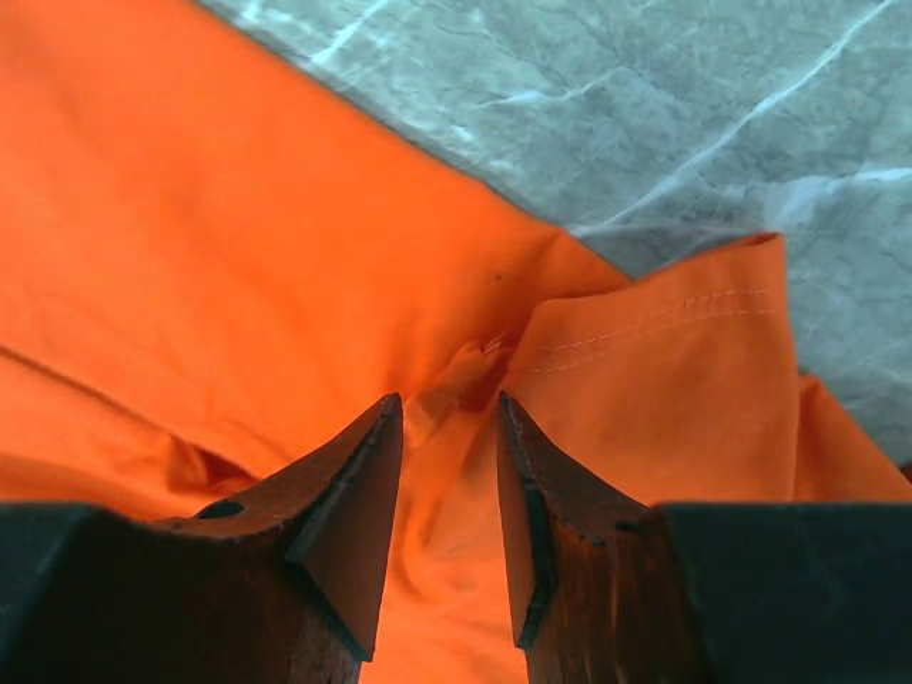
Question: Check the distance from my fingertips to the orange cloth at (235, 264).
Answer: I'd put it at 6.9 cm.

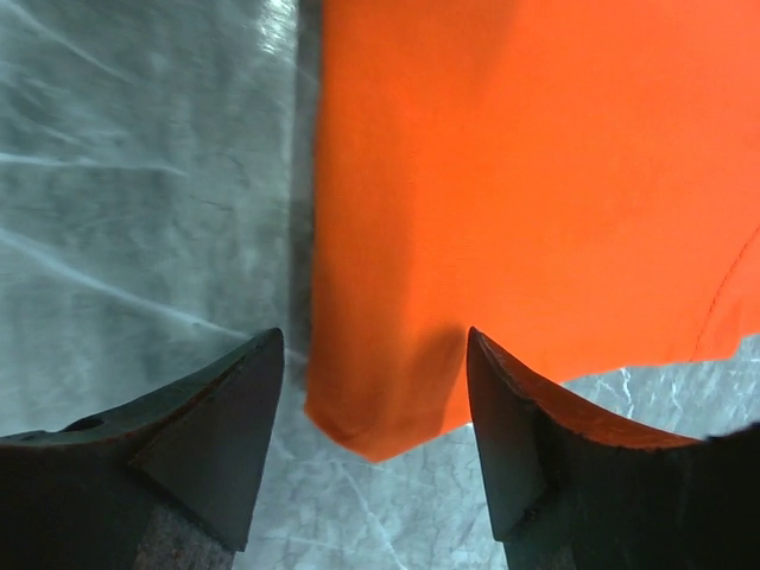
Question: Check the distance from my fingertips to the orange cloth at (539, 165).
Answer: I'd put it at 8.2 cm.

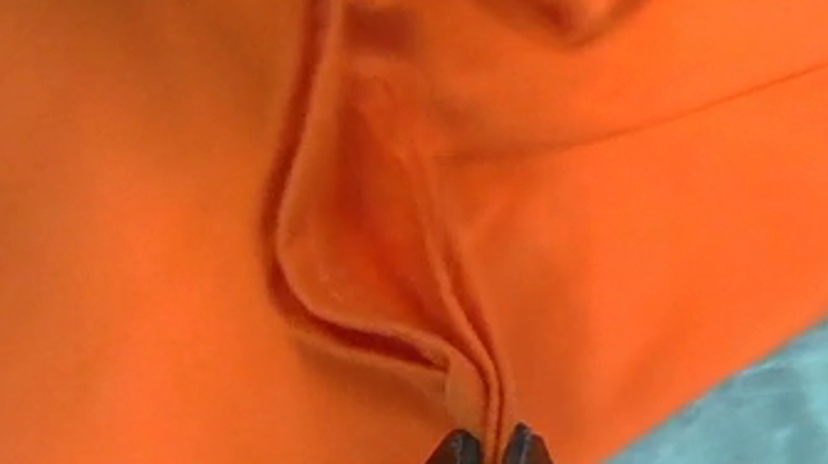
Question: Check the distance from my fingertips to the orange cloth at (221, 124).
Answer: I'd put it at 8.2 cm.

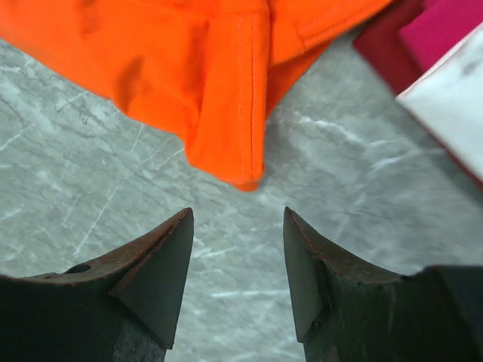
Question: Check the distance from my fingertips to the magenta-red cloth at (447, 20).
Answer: I'd put it at 14.6 cm.

